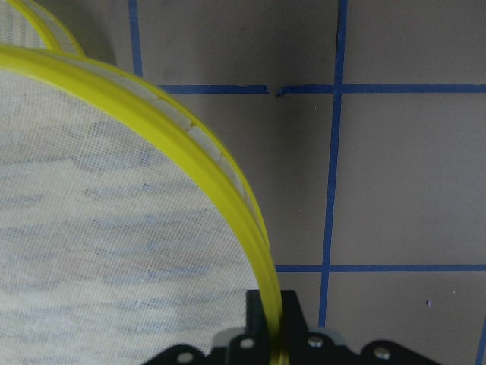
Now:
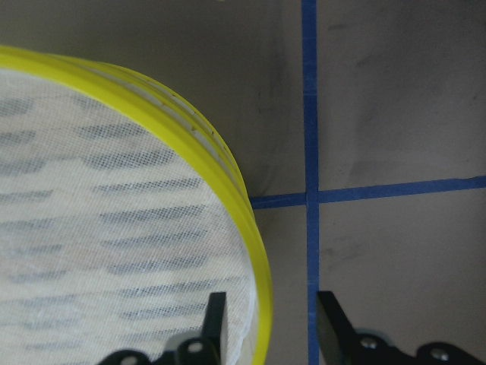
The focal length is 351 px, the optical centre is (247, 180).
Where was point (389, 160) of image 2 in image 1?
[189, 69]
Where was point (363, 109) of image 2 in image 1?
[168, 32]
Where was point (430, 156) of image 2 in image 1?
[217, 68]
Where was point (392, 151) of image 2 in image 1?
[191, 63]
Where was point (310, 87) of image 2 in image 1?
[133, 15]
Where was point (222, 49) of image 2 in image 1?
out of view
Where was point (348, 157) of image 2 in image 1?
[160, 65]
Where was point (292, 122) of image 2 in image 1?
[122, 37]
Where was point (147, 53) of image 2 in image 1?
out of view
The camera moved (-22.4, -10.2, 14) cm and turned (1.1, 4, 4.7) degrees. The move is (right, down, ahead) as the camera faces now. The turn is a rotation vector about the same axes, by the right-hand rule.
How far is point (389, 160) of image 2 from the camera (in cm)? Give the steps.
In image 1: (189, 69)
Lens distortion: small
Corrected for the turn = (189, 69) rotated by (-1.1, -4, -4.7) degrees = (155, 81)
Parallax in x = 155 − 389 = -234 px
Pixels from centre = 155 − 247 = -92 px
Depth = (focal length × move right − pixels from centre × move ahead) ÷ parallax = (351 × (-22.4) − (-92) × 14) ÷ (-234) = (-7862.4 − (-1288)) ÷ (-234) = -6574.4 ÷ (-234) = 28.1 cm
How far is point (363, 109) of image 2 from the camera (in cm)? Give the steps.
In image 1: (168, 32)
Lens distortion: small
Corrected for the turn = (168, 32) rotated by (-1.1, -4, -4.7) degrees = (131, 45)
Parallax in x = 131 − 363 = -232 px
Pixels from centre = 131 − 247 = -116 px
Depth = (focal length × move right − pixels from centre × move ahead) ÷ parallax = (351 × (-22.4) − (-116) × 14) ÷ (-232) = (-7862.4 − (-1624)) ÷ (-232) = -6238.4 ÷ (-232) = 26.9 cm
